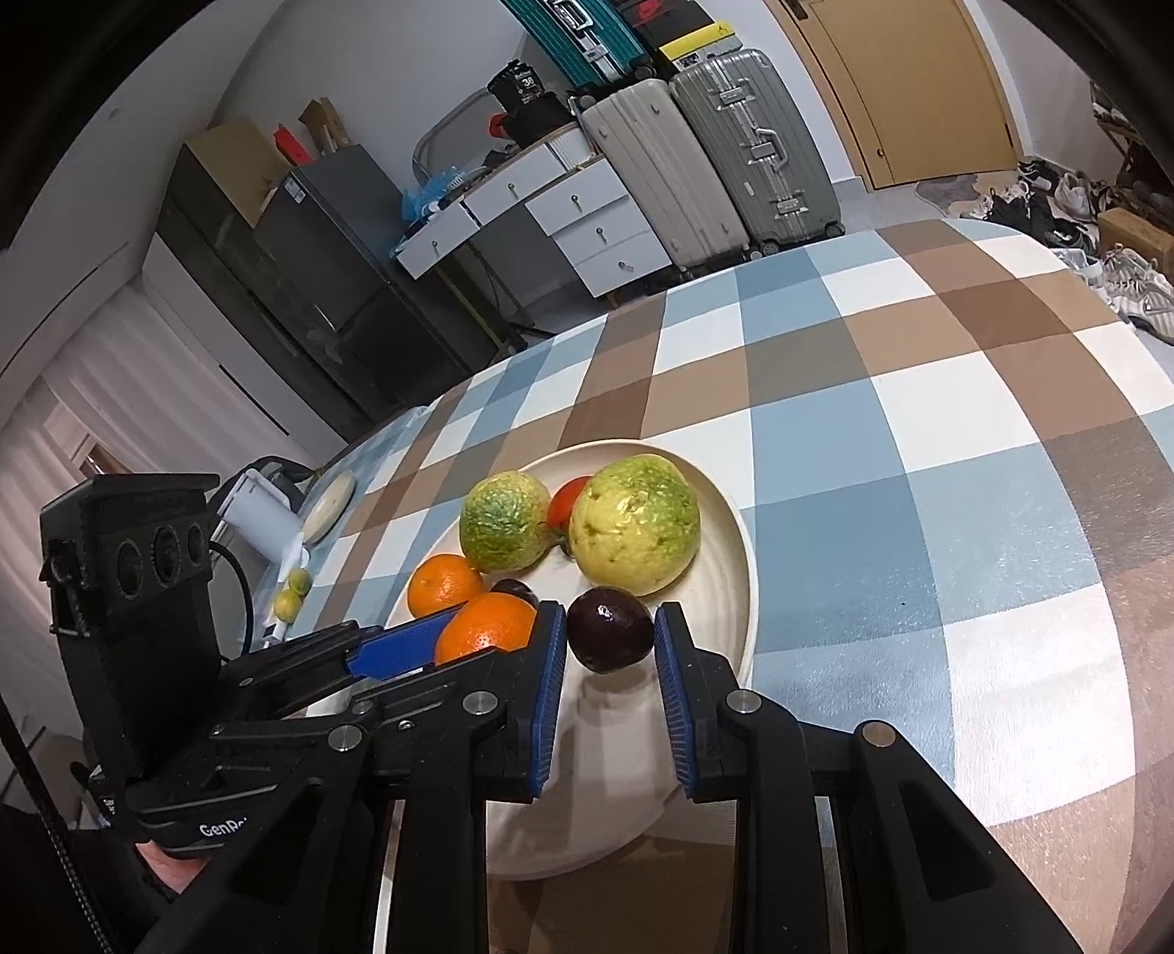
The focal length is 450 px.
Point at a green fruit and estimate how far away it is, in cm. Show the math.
Pixel: (637, 514)
Opposite edges: (579, 566), (691, 486)
Size in the image = sqrt((691 - 579)^2 + (566 - 486)^2) = 138 px
Physical size: about 4.9 cm
Distance = focal length * physical size / size in the image = 450 * 4.9 / 138 = 16.0 cm
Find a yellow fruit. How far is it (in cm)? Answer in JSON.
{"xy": [287, 601], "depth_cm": 61.6}
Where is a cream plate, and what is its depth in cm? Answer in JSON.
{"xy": [613, 776], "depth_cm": 13.5}
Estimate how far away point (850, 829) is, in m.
0.057
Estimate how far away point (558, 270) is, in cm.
198.0
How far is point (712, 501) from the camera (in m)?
0.166
